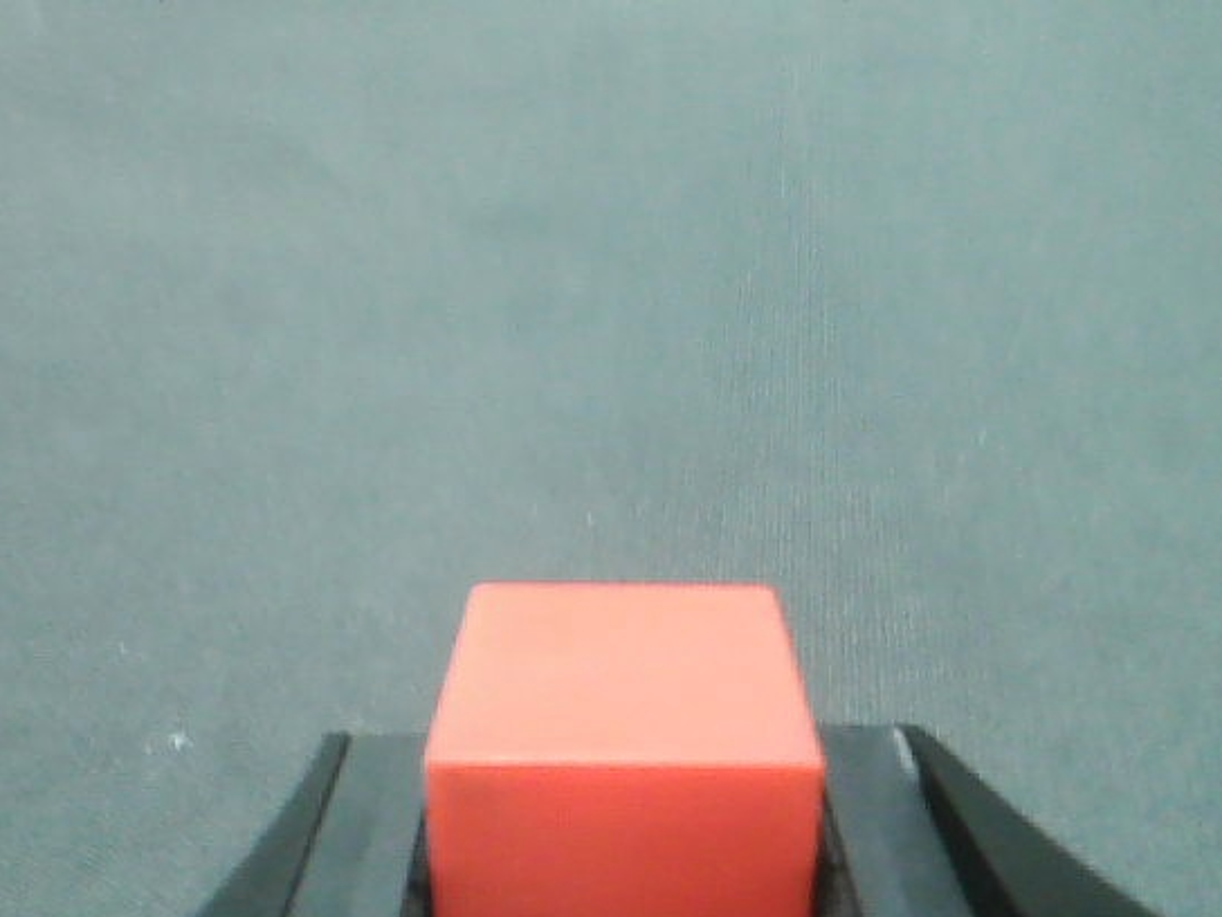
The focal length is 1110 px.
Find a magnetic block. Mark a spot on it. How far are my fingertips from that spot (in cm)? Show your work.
Where the fingertips would meet: pixel (608, 780), depth ≈ 12.0 cm
Magnetic block: pixel (625, 758), depth ≈ 9.2 cm
Ahead = object depth − fingertip depth = 9.2 − 12.0 = -2.8 cm
Right of the fingertips ≈ 0.1 cm
Down from the fingertips ≈ -0.9 cm
Distance = √(ahead² + right² + down²) = √((-2.8)² + 0.1² + (-0.9)²) = 2.9 cm
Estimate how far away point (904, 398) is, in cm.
40.1
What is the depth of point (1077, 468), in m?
0.37
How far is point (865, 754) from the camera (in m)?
0.11
